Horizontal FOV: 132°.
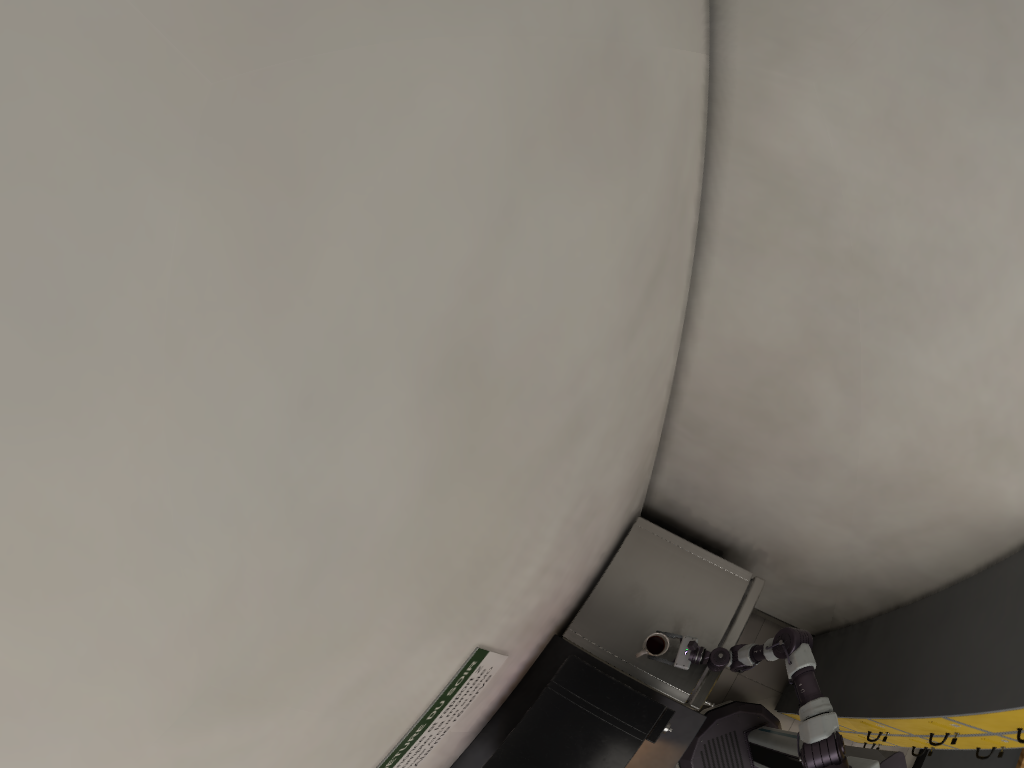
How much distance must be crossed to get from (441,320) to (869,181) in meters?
0.674

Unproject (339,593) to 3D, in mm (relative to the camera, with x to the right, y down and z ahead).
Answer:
(-130, 158, 293)

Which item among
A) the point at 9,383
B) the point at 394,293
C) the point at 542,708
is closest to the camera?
the point at 9,383

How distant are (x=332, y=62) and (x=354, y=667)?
46.6 cm

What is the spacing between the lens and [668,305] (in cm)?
76.7

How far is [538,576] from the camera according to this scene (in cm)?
77.2

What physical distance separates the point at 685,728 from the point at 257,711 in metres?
1.421

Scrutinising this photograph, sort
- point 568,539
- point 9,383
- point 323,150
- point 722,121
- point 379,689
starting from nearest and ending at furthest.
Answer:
point 9,383
point 323,150
point 379,689
point 722,121
point 568,539

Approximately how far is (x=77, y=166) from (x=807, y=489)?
1443mm

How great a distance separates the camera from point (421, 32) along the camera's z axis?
0.167 metres

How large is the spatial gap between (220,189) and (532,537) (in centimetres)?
59.9

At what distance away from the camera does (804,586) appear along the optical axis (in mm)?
1449

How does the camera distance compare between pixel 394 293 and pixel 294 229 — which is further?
pixel 394 293

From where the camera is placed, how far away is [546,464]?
547mm

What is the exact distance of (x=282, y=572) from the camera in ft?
0.774

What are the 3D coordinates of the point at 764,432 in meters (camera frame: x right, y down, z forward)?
(0.659, 0.127, 1.029)

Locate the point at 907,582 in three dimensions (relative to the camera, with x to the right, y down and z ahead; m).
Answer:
(1.364, 0.685, 0.992)

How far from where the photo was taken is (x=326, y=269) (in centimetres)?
19.2

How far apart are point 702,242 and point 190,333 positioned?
0.836 metres

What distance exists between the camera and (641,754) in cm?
104.6

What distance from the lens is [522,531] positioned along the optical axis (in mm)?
580

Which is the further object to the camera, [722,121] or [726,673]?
[726,673]

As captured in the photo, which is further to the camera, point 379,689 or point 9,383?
point 379,689
